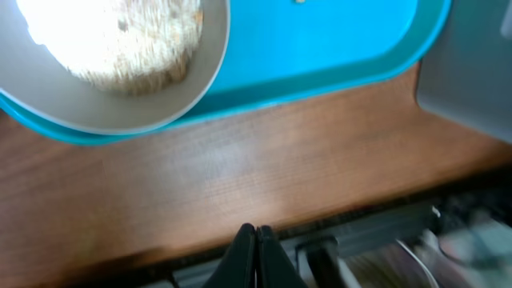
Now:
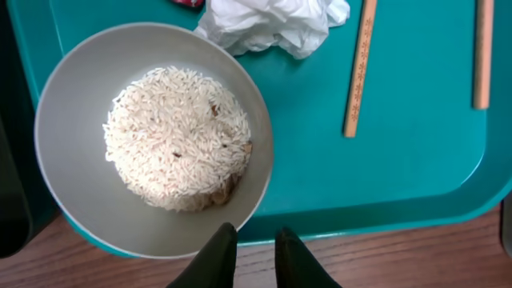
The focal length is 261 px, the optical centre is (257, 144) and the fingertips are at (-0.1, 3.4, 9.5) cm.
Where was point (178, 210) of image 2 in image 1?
[135, 93]
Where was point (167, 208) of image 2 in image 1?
[123, 92]
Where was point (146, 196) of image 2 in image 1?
[97, 82]
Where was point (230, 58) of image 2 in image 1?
out of view
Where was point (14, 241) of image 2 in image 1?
out of view
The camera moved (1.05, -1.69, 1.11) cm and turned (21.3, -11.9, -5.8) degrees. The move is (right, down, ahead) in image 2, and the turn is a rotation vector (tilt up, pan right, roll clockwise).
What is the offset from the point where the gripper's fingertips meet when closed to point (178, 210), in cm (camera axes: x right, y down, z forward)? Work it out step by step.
Match in image 1: (135, 93)
Lens distortion: small
With the camera's turn undone = (135, 93) rotated by (-21.3, 11.9, 5.8) degrees = (198, 183)
Parallax in y = 183 − 210 = -27 px
Pixels from centre = 183 − 144 = 39 px
Depth = (focal length × move down − pixels from centre × move ahead) ÷ parallax = (261 × (-1.69) − 39 × 1.11) ÷ (-27) = (-441.09 − 43.29) ÷ (-27) = -484.38 ÷ (-27) = 17.9 cm
Right of the camera = (x − centre x) × depth ÷ focal length = (178 − 257) × 17.9 ÷ 261 = -5.4 cm
Down from the camera = (y − centre y) × depth ÷ focal length = (210 − 144) × 17.9 ÷ 261 = 4.5 cm
Offset = (right, down, depth) − fingertips = (-5.4, 4.5, 17.9) − (-0.1, 3.4, 9.5) = (-5.3, 1.1, 8.4) cm
Is that point where the fingertips would close? no
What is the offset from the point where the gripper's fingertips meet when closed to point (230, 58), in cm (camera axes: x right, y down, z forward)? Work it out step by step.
Match in image 1: out of view, so can't triangulate
Depth by eye ≈ 12.3 cm
Right of the camera = (x − centre x) × depth ÷ focal length = (230 − 257) × 12.3 ÷ 261 = -1.3 cm
Down from the camera = (y − centre y) × depth ÷ focal length = (58 − 144) × 12.3 ÷ 261 = -4.1 cm
Offset = (right, down, depth) − fingertips = (-1.3, -4.1, 12.3) − (-0.1, 3.4, 9.5) = (-1.2, -7.5, 2.8) cm
Is that point where the fingertips would close? no
